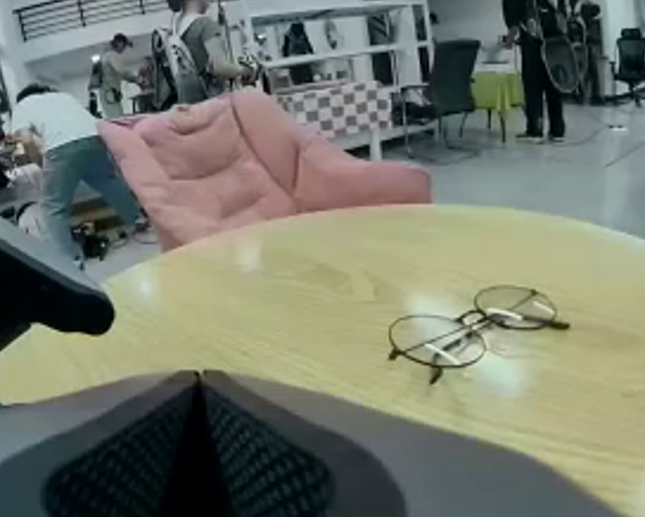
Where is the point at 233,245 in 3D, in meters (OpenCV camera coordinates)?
(-0.094, -0.013, 0.376)

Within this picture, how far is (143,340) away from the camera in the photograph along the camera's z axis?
0.25 meters

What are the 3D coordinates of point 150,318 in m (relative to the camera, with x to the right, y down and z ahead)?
(-0.137, 0.054, 0.270)

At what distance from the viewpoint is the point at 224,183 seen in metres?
1.05

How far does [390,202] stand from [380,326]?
0.77m

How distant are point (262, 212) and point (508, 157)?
2731 millimetres

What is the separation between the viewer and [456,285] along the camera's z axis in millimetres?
290

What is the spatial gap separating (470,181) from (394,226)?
8.200 ft

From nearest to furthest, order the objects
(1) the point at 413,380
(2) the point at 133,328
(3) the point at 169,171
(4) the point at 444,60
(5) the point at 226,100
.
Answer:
(1) the point at 413,380, (2) the point at 133,328, (3) the point at 169,171, (5) the point at 226,100, (4) the point at 444,60

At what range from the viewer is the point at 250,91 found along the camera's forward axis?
114.4 centimetres

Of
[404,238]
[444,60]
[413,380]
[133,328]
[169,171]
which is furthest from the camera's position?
[444,60]

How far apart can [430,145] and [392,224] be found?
350.1 cm

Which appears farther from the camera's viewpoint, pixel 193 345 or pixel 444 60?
pixel 444 60

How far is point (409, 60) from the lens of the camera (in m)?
3.73

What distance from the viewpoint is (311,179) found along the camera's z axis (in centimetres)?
111.4

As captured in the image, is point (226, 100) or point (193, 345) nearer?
point (193, 345)

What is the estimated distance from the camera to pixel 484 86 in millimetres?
3114

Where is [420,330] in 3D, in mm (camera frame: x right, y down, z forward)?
(66, 48, 249)

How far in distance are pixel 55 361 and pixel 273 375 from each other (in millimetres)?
169

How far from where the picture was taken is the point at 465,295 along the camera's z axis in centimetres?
27.9

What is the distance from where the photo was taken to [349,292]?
295mm

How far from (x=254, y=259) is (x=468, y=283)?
0.19m

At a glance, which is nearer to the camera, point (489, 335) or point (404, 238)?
point (489, 335)
